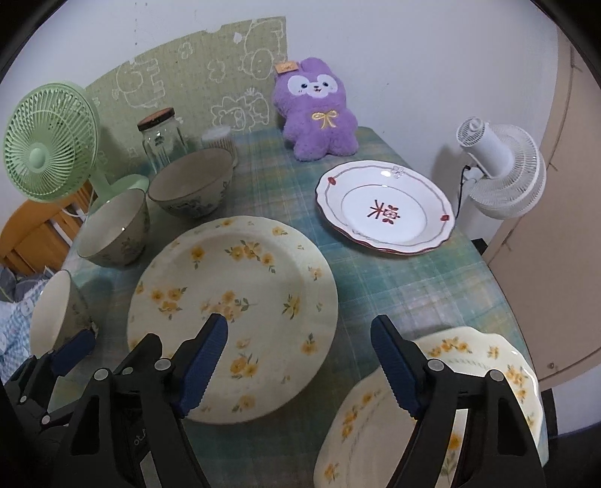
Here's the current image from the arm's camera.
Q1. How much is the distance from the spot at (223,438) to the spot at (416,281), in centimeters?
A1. 24 cm

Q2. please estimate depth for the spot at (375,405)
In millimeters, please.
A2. 137 mm

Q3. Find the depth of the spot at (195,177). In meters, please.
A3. 0.31 m

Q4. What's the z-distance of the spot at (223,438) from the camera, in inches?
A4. 6 in

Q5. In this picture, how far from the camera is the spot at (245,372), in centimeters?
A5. 17 cm

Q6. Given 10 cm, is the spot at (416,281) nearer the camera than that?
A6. no

